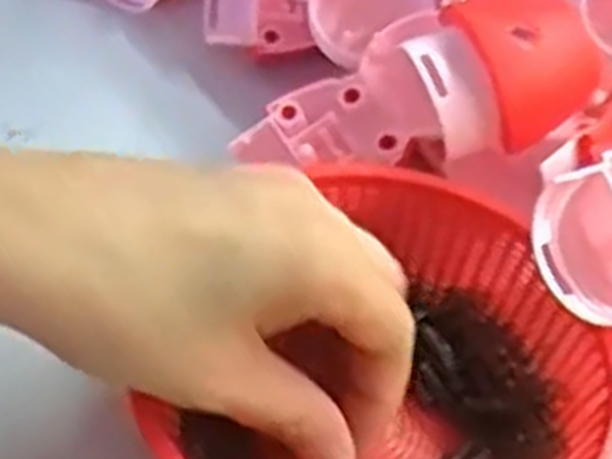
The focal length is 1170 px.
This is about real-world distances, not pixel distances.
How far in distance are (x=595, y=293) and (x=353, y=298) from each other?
0.296ft

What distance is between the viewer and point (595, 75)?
0.393m

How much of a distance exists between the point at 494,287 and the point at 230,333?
0.122 meters

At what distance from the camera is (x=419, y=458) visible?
360 mm

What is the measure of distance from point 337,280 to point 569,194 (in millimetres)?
90

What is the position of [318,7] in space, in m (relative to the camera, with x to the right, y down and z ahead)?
(0.004, -0.086, 0.456)

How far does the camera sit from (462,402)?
0.370 meters

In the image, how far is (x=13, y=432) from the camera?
36.0cm

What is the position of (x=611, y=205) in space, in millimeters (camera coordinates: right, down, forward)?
(87, -7, 357)

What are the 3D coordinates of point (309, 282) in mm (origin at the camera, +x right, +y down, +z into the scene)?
(0, 13, 298)

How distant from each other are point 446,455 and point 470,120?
4.19 inches

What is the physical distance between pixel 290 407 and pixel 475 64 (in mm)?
133

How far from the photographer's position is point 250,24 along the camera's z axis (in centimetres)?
46.4

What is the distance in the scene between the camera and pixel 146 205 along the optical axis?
285mm

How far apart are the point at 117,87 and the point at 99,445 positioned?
168mm

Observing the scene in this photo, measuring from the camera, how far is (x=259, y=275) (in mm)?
292

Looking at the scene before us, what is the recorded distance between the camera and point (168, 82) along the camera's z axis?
47.2 centimetres

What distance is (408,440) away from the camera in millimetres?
367
